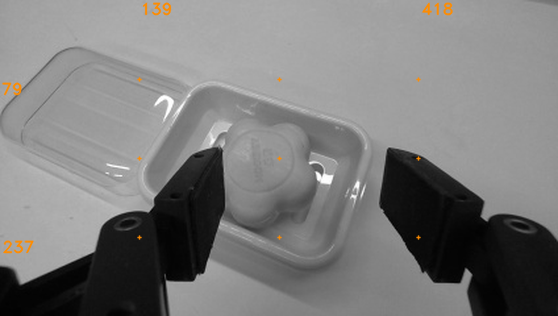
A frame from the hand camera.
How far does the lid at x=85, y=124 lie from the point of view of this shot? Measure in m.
About 0.231m
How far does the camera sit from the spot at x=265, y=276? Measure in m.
About 0.176m
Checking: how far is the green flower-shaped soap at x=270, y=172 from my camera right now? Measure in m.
About 0.155m
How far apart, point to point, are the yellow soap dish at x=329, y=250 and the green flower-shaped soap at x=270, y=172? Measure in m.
About 0.051m
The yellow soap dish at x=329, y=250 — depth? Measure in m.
About 0.147m
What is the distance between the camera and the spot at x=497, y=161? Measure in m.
About 0.200m
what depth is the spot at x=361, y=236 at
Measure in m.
About 0.184m
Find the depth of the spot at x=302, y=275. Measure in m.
About 0.176m
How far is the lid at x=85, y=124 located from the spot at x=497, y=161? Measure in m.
About 0.314m
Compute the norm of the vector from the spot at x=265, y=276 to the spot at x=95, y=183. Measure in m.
About 0.141m
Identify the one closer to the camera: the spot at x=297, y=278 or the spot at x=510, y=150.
The spot at x=297, y=278
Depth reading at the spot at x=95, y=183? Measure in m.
About 0.209m
